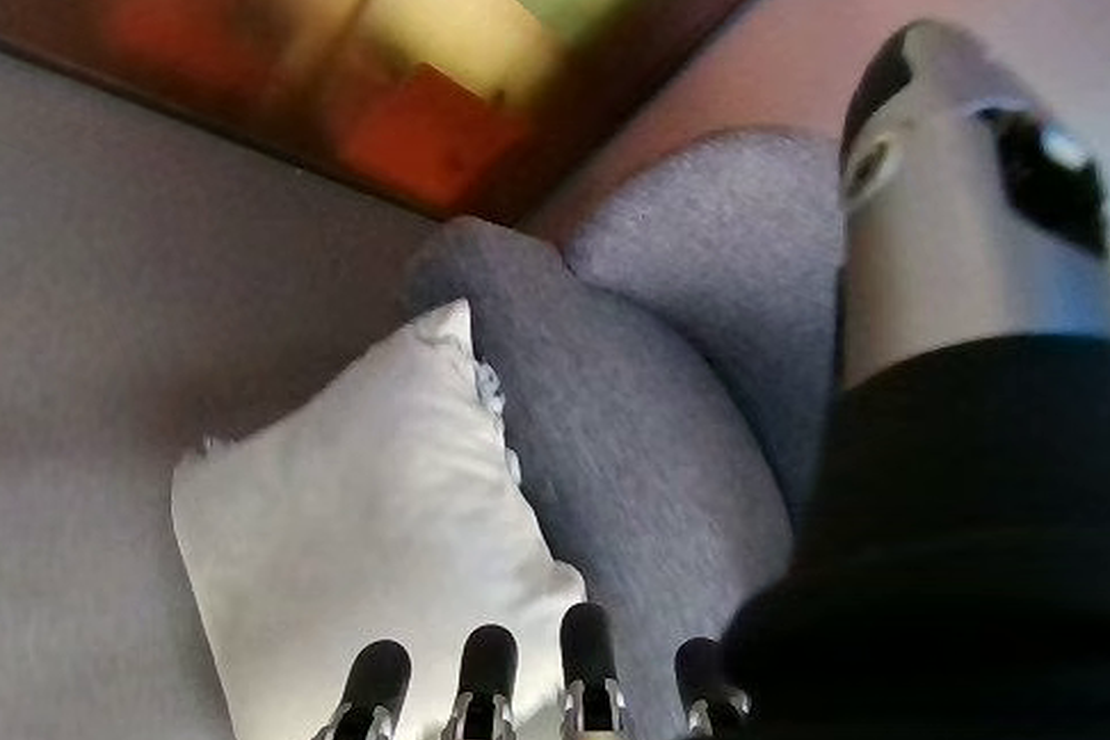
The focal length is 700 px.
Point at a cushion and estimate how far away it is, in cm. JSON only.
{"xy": [371, 519], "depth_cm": 64.4}
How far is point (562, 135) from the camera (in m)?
1.48
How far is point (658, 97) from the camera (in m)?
1.46
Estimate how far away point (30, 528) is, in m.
0.67
